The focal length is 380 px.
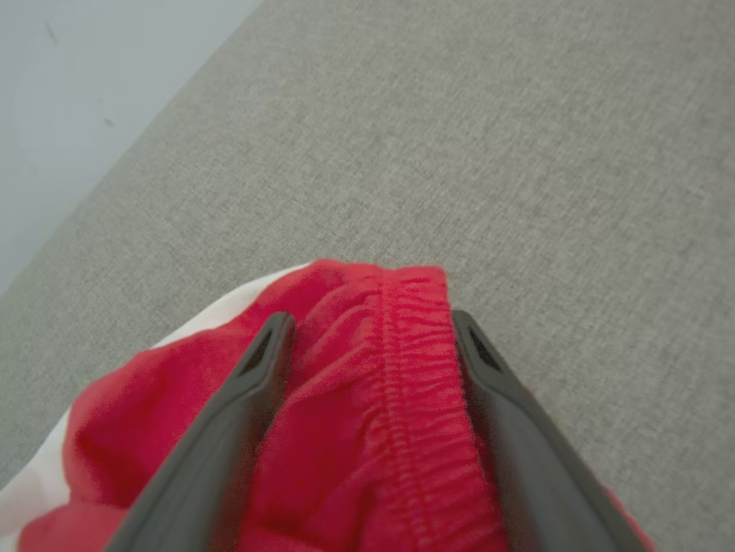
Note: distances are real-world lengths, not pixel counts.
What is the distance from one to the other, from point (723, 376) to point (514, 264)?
69mm

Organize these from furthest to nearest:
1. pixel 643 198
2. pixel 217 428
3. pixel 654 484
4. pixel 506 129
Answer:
pixel 506 129, pixel 643 198, pixel 654 484, pixel 217 428

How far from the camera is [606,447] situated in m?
0.11

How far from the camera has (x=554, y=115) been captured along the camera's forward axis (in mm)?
169

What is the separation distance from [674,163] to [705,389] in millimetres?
85

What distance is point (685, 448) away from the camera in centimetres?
10.7

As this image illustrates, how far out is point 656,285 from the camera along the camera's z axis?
0.414 feet

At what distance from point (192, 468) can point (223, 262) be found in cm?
14.6

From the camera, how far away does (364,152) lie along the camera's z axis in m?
0.19

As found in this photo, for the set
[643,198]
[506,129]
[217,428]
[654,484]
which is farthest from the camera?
[506,129]

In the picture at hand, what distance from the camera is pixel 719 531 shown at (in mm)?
98

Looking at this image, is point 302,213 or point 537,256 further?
point 302,213

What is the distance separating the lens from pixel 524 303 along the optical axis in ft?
0.45

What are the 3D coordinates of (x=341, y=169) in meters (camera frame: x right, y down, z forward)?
(-0.014, -0.055, 0.194)

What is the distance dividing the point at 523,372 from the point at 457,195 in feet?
0.26

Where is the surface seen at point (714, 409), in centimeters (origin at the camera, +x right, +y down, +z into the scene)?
(10.1, 3.9, 10.8)

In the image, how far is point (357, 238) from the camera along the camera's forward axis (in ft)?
0.56

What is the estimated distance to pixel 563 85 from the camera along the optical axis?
175 millimetres

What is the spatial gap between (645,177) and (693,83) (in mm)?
57

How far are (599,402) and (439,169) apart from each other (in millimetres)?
112

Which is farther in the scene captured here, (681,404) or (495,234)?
(495,234)

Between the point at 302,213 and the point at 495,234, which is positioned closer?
the point at 495,234

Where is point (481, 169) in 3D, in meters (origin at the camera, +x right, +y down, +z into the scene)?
(0.050, -0.047, 0.167)
